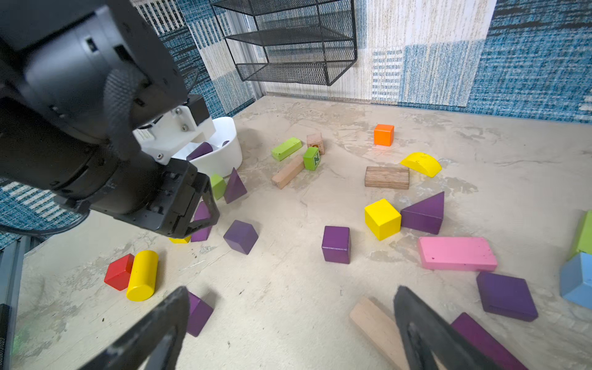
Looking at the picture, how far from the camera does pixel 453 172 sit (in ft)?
0.990

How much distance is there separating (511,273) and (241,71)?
0.675 metres

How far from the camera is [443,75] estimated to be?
41.6cm

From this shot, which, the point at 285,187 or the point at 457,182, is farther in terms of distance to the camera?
the point at 285,187

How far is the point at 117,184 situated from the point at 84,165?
2.4 centimetres

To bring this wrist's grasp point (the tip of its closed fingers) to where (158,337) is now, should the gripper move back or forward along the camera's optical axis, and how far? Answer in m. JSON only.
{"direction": "back", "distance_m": 0.020}

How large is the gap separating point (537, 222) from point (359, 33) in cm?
45.2

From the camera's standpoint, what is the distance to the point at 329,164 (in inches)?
15.20

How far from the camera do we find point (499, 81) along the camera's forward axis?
368 mm

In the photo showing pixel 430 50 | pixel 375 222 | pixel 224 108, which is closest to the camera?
pixel 375 222

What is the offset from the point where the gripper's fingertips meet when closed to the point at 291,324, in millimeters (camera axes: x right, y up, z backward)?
(-1, -87, -122)

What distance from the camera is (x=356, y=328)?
0.201 m

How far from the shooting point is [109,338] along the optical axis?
0.256 metres

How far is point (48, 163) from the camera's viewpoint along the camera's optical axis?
0.126 m

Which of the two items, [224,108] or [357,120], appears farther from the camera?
[224,108]

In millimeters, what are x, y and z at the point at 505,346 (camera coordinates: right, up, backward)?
(173, -123, -169)

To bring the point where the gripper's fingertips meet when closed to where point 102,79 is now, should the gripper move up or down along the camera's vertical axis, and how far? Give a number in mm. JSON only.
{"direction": "up", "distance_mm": 100}

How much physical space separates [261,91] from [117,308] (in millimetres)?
715

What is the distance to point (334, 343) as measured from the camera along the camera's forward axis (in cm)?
19.8

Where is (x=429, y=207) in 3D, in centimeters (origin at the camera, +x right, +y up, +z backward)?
(15.8, -2.5, -23.9)

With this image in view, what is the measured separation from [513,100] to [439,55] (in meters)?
0.148

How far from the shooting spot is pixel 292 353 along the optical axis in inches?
7.87

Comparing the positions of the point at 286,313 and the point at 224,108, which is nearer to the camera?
the point at 286,313

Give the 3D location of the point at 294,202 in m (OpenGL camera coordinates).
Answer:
(0.004, -0.029, -0.341)

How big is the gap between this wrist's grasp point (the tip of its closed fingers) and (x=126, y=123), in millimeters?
126

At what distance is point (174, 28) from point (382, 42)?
54.4cm

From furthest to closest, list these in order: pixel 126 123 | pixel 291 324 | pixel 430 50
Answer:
1. pixel 430 50
2. pixel 291 324
3. pixel 126 123
